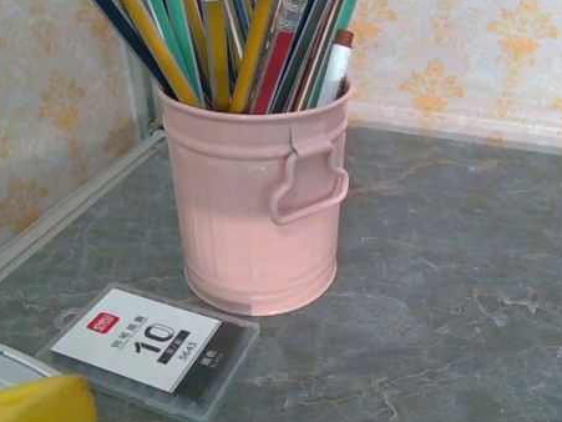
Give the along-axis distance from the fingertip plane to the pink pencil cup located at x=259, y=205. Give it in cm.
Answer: 13.6 cm
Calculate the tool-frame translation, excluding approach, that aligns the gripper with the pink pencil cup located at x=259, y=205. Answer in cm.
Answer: left by 3.2 cm / down by 2.1 cm
